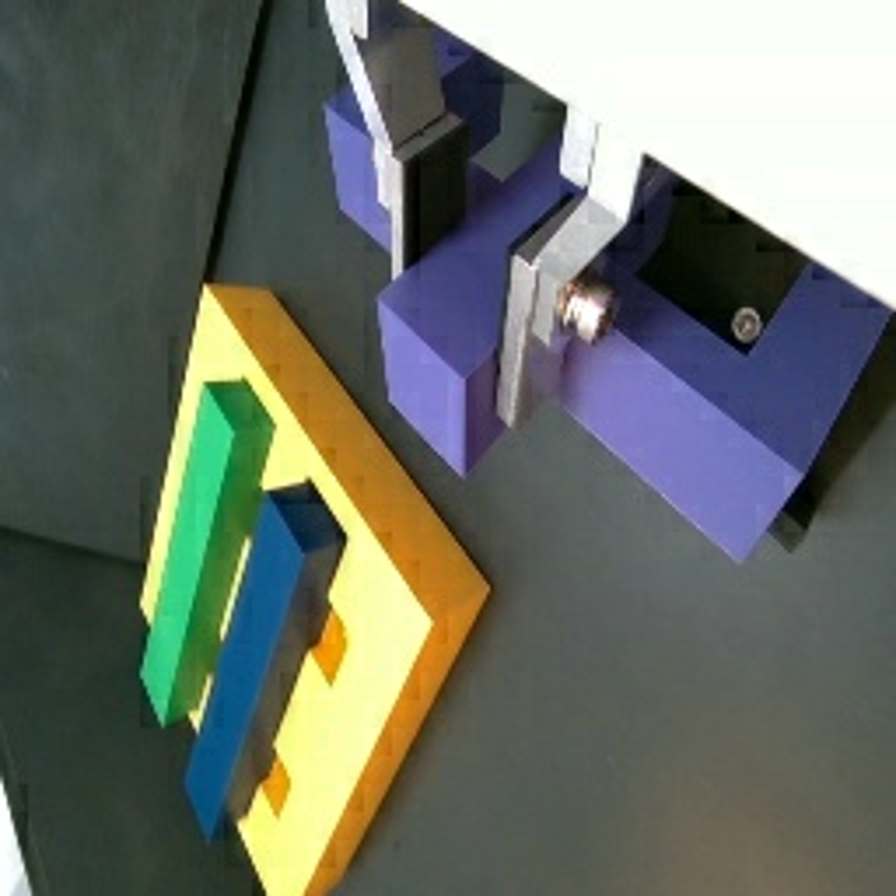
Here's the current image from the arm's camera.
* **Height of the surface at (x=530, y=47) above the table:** 17.0 centimeters
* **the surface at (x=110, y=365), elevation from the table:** 5.2 centimeters
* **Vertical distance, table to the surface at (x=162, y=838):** 6.9 centimeters
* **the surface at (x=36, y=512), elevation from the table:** 8.4 centimeters
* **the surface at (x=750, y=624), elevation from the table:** 0.0 centimeters
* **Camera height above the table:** 24.4 centimeters
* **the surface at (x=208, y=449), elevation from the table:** 8.1 centimeters
